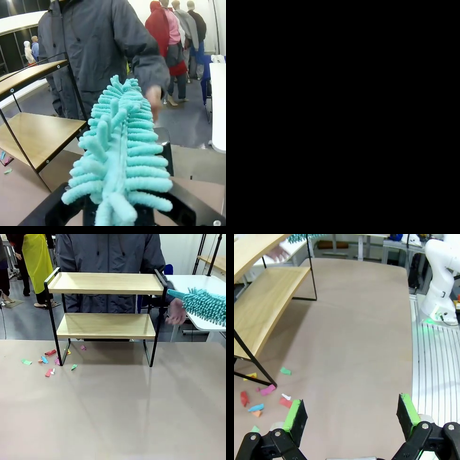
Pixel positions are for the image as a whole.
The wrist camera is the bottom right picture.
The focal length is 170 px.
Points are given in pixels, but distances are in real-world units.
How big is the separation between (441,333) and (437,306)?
0.137m

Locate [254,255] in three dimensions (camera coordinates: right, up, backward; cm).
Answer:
(-18.7, 19.0, -27.7)

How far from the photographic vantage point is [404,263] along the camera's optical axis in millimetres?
2189

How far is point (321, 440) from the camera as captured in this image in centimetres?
39.1

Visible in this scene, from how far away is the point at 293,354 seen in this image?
0.546m

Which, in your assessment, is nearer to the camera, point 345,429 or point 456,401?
point 345,429

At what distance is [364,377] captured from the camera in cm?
50.1

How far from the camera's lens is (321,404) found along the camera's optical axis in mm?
451

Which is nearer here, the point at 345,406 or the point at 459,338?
the point at 345,406

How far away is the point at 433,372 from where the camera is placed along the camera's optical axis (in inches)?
26.18

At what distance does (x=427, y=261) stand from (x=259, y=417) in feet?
8.457

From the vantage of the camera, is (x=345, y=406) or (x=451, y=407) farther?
(x=451, y=407)

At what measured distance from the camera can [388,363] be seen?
52.6 centimetres

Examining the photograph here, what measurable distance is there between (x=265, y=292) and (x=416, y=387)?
2.135ft

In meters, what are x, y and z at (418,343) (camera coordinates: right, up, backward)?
(0.336, 0.015, -0.753)

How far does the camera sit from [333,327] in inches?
24.17

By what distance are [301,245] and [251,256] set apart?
1052 mm
